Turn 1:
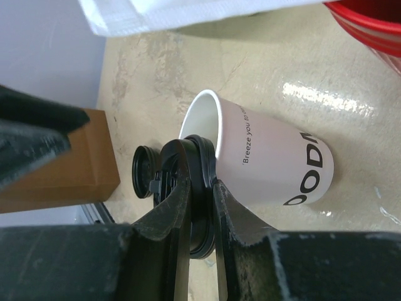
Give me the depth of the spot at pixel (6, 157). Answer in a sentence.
It's about 15.7 cm away.
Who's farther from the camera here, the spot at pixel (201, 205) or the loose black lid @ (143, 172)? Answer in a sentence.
The loose black lid @ (143, 172) is the farther one.
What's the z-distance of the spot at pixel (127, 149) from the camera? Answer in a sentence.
The camera is 53.4 cm from the spot at pixel (127, 149).
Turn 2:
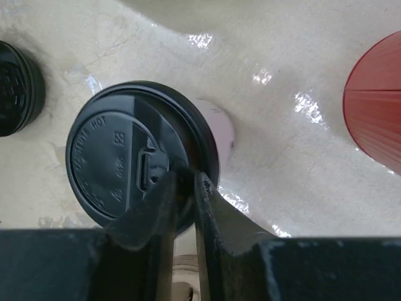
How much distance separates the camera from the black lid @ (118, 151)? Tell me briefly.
Somewhere near 15.4 cm.
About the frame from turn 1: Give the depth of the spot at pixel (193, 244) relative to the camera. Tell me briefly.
14.3 cm or so.
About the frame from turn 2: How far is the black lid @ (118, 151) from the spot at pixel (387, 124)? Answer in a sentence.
My estimate is 13.0 cm.
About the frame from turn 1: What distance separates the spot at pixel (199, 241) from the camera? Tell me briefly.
Maybe 14.2 cm.
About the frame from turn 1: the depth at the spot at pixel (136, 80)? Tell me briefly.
50.6 cm or so.
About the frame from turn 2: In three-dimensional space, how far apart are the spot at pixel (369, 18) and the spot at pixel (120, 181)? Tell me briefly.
About 21.3 cm.
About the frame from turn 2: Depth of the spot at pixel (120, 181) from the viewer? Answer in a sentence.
It's 15.7 cm away.
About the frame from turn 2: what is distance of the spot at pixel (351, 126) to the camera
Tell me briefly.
Roughly 23.3 cm from the viewpoint.
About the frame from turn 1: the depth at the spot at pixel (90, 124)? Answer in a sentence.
I'd say 59.5 cm.
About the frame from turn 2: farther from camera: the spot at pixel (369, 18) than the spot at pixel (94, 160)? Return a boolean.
True
